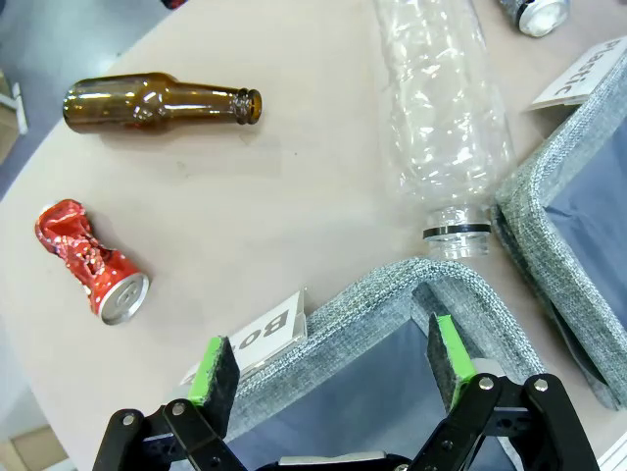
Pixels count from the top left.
> The red can at (x=90, y=262) — depth?
about 23.6 centimetres
> What's the range from the camera to pixel (x=284, y=290)?
about 25.3 centimetres
> Which one is closer to the lens, pixel (x=18, y=154) or pixel (x=574, y=364), in this image?
pixel (x=574, y=364)
> Which of pixel (x=531, y=144) and pixel (x=96, y=401) is at the front, depth-wise?
pixel (x=531, y=144)
> please estimate depth for pixel (x=401, y=353)
about 23.2 centimetres
> In this picture, how far from the camera is pixel (x=232, y=316)?
about 25.7 centimetres
> Calculate the distance from the red can at (x=90, y=262) to pixel (x=18, y=154).
about 190.3 centimetres
> Please determine how far apart pixel (x=96, y=401) and pixel (x=401, y=353) are.
about 28.2 centimetres
